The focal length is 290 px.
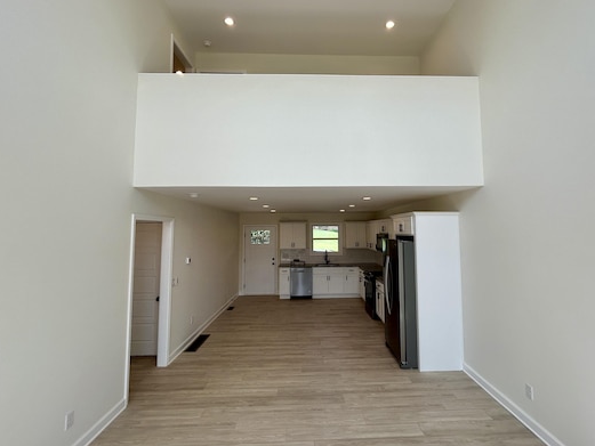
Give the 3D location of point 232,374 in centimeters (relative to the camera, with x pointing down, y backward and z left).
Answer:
(189, -385, 78)

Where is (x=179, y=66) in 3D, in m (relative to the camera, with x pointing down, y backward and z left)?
(-2.71, -5.09, 1.99)

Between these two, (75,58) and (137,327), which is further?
(137,327)

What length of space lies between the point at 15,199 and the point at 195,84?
2.00m

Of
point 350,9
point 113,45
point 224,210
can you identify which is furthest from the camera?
point 224,210

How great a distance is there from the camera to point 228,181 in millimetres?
3244

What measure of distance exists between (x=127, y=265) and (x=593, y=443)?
13.6 feet

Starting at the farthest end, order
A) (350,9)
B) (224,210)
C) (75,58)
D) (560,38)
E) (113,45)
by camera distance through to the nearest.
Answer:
(224,210) > (350,9) > (113,45) > (75,58) > (560,38)

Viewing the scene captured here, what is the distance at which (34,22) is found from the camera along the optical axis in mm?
2013

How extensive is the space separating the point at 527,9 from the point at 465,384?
3913 mm

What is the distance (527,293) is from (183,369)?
160 inches

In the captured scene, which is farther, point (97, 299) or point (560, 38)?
point (97, 299)

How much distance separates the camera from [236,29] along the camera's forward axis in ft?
15.3

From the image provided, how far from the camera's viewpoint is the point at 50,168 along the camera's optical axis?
2.20 meters

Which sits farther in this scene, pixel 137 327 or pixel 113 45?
pixel 137 327

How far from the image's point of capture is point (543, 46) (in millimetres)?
2186

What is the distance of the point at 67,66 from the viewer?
2309mm

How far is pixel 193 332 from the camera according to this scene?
5.17 m

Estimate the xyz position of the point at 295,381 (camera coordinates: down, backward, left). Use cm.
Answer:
(188, -359, 0)

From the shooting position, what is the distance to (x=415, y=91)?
3.17 metres

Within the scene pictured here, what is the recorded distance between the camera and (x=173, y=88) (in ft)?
10.8

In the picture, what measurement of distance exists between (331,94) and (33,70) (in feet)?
8.11

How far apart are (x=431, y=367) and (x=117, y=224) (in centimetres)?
399
